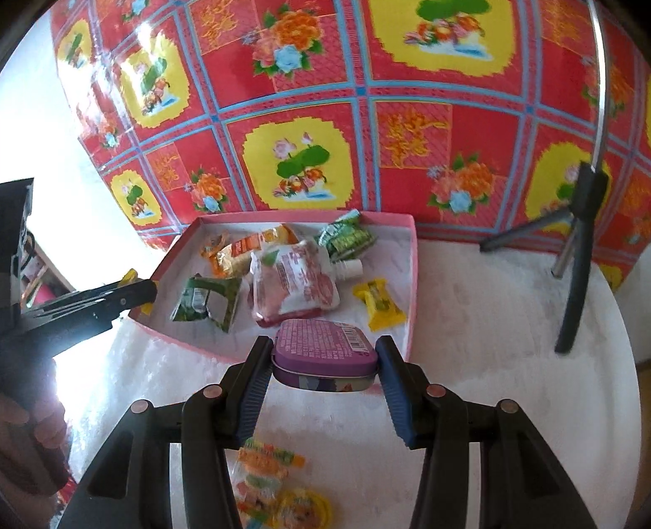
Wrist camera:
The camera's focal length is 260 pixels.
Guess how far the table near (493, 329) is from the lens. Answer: about 17.9 centimetres
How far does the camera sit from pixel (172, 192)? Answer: about 30.2 centimetres
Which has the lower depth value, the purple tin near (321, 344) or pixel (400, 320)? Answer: the purple tin near (321, 344)
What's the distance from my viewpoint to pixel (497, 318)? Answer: about 18.5 centimetres
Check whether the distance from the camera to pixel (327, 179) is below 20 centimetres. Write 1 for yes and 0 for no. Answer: 0
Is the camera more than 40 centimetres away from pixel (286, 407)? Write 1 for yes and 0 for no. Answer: 0
